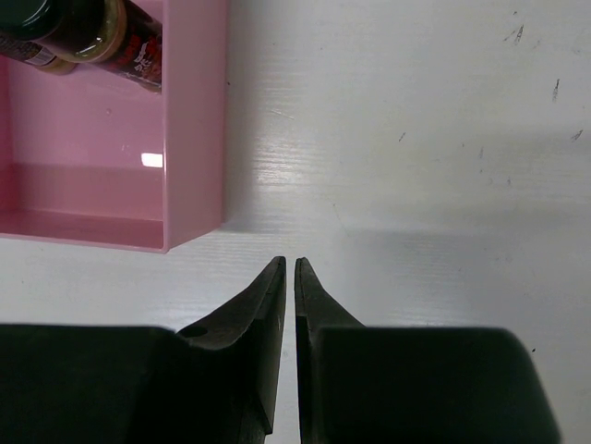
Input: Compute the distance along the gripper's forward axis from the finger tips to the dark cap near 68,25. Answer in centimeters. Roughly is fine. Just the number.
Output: 6
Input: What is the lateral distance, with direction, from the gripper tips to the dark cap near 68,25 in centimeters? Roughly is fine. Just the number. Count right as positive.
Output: -8
